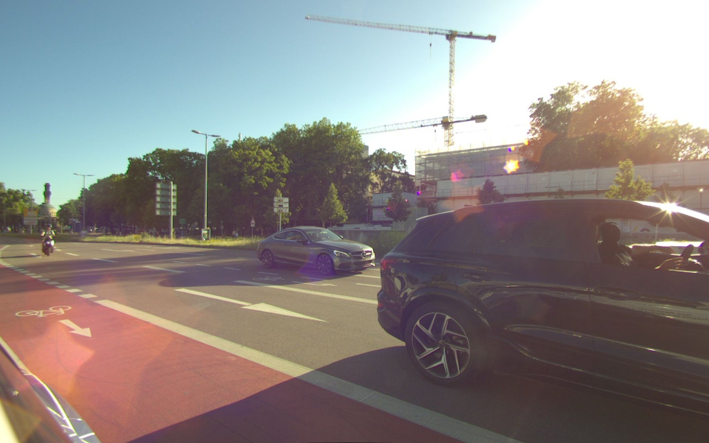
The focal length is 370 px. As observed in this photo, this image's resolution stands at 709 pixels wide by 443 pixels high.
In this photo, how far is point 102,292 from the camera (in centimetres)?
856

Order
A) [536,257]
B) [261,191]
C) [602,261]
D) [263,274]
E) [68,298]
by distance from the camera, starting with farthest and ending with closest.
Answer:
[261,191], [263,274], [68,298], [536,257], [602,261]

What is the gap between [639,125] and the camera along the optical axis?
46.1 m

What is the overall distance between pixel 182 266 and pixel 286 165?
5336cm

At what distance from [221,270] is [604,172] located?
4461 cm

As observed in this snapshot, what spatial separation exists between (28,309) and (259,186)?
197 ft

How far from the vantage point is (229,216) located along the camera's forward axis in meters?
68.2

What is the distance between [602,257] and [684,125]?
72.3 metres

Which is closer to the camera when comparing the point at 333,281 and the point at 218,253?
the point at 333,281

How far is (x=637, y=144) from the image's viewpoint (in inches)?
2061

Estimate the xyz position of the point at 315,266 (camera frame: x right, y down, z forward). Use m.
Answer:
(-0.99, 1.33, 10.93)

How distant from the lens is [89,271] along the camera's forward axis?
12701 millimetres

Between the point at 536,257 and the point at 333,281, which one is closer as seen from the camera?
the point at 536,257

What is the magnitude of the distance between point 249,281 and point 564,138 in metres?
54.2

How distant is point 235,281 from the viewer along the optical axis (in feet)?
32.6

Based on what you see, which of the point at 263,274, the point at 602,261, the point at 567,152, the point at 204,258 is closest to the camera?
the point at 602,261

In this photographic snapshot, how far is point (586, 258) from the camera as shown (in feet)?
8.87

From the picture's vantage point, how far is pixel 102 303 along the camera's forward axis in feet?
23.7

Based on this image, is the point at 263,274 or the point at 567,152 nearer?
the point at 263,274

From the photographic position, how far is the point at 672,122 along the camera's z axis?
179 feet

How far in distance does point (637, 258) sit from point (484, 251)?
151cm

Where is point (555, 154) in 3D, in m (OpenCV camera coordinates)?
(30.80, -9.46, 54.92)

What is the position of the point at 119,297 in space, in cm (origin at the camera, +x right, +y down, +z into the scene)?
(-492, 160, 788)
